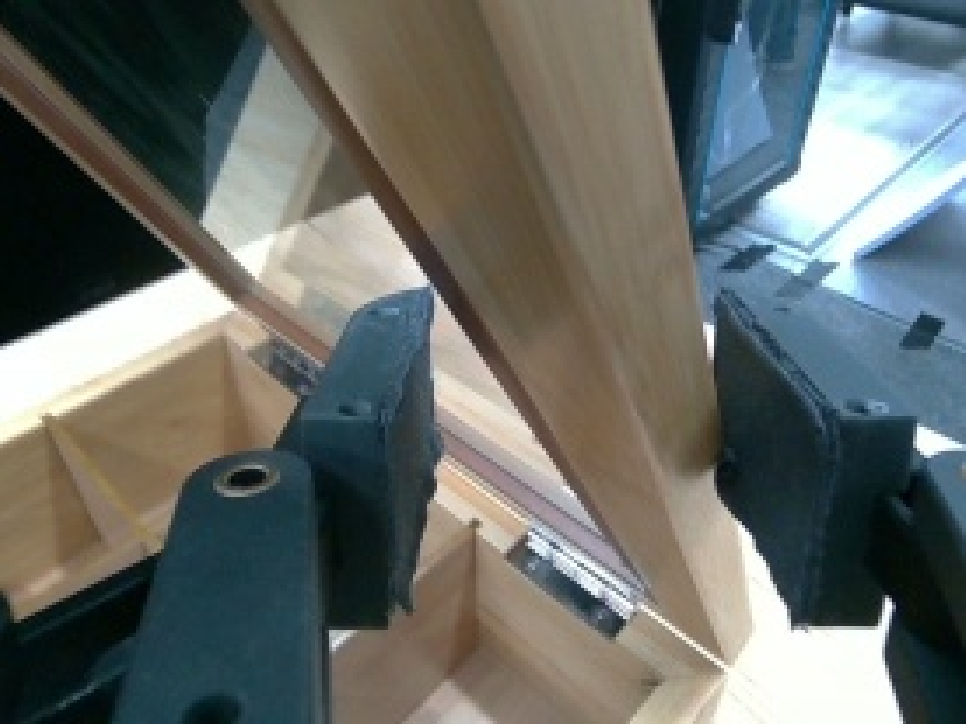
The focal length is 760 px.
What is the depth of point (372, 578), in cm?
7.7
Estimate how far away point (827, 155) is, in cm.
222.3
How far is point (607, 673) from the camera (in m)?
0.210
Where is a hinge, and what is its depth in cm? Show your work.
Position in the image: (554, 564)
Edge pixels: (526, 543), (629, 621)
Size in pixels = √((629 - 526)² + (621 - 543)²) = 129 px
Real size ≈ 3.6 cm
Distance = focal length · real size / size in pixels = 760 · 3.6 / 129 = 21.2 cm
